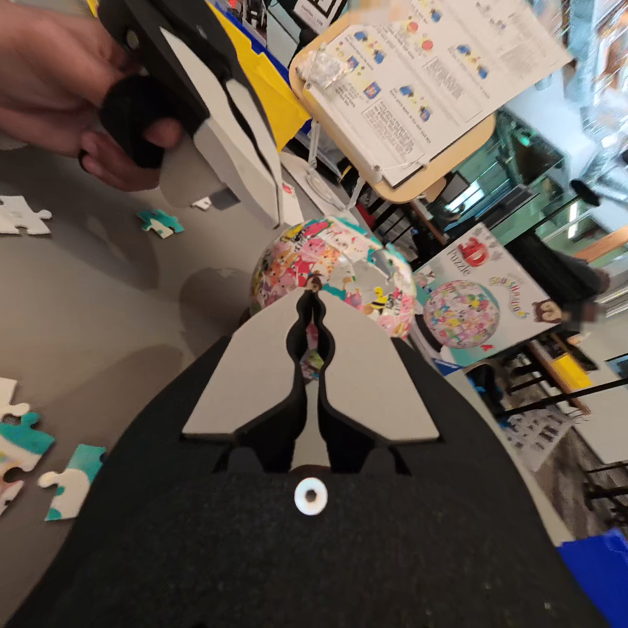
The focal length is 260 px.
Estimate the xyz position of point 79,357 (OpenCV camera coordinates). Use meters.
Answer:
(-0.127, 0.024, 0.142)

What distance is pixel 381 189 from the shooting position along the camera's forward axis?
467mm

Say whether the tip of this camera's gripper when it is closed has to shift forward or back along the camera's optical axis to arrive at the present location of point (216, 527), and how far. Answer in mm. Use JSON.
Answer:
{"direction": "back", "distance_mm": 98}

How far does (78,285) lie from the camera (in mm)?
163

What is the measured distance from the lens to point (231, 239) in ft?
0.959

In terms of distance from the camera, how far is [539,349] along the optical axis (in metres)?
1.740

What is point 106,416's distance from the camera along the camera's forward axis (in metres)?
0.136

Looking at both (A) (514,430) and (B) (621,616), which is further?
(A) (514,430)

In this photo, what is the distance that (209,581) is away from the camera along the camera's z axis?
0.130 feet

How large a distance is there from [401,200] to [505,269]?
0.202 meters

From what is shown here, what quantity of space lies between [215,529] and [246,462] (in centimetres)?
1.3

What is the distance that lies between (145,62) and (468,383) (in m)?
0.626

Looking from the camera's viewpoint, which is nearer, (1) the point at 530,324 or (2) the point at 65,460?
(2) the point at 65,460

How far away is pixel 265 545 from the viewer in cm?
4.3

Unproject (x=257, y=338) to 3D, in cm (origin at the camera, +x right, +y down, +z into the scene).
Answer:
(-2.0, 0.9, 9.4)

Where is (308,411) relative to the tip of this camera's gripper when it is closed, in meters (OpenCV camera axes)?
(-0.004, 0.093, 0.082)

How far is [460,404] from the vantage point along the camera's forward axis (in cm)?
7.1

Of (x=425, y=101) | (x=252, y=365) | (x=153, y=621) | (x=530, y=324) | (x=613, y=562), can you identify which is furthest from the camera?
(x=425, y=101)

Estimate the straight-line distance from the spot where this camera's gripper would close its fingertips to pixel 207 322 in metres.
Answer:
0.108

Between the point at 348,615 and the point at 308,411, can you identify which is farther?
the point at 308,411

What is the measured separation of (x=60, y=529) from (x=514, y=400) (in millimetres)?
4356

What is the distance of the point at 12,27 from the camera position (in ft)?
0.394

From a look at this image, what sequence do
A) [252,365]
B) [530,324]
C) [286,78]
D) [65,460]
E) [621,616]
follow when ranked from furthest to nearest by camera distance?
[286,78] > [530,324] > [621,616] > [65,460] > [252,365]

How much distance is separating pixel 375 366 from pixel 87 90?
18.5 centimetres

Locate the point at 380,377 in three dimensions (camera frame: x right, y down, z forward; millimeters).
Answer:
(20, 19, 79)

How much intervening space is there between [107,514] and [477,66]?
0.707m

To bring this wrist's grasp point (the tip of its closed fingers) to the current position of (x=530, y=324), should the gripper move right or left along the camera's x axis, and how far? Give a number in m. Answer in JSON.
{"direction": "right", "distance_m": 0.322}
